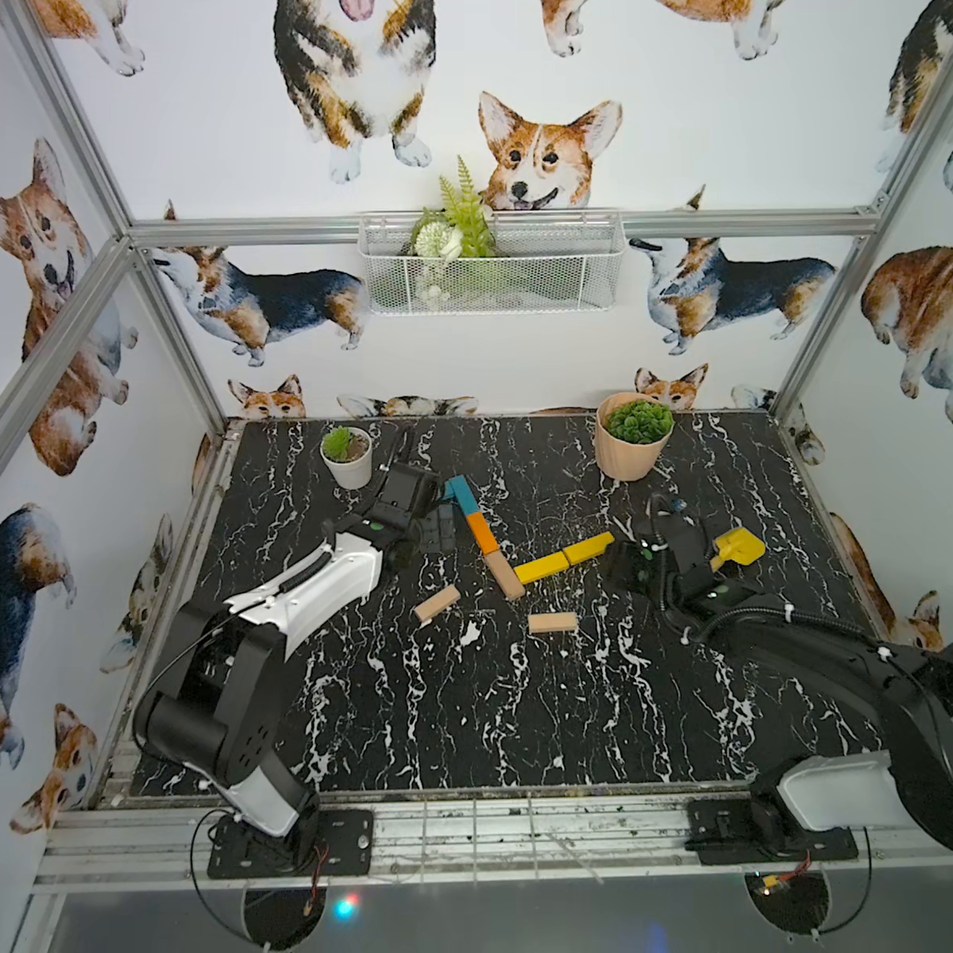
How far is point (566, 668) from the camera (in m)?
0.901
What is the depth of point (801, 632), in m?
0.562
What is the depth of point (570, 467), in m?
1.159
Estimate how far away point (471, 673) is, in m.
0.901
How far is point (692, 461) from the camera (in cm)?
117.1
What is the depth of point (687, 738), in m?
0.836
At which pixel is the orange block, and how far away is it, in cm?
(484, 538), 104.3 cm
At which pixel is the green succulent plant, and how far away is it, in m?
(639, 422), 1.064 m
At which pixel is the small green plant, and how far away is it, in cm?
(337, 441), 105.3 cm
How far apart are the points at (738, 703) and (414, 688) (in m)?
0.477
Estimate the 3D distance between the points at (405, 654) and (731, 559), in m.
0.558
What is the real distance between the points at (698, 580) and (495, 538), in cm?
42.3
